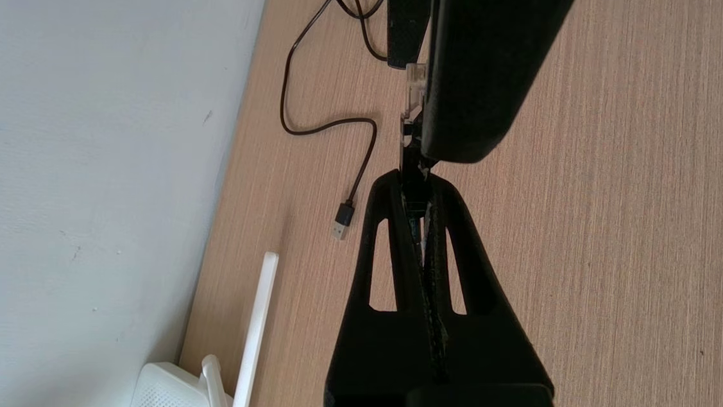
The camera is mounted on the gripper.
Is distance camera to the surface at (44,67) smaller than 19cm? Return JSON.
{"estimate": false}
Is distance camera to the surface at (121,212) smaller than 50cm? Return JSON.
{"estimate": true}
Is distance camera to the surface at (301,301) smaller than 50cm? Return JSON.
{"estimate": true}
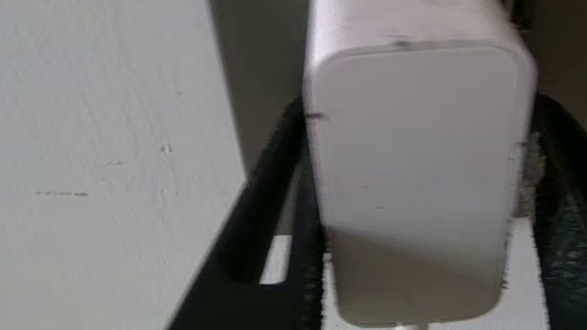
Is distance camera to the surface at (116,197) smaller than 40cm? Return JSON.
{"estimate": true}
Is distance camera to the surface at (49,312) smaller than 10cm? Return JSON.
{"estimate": false}
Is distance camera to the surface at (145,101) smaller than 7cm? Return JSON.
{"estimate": false}
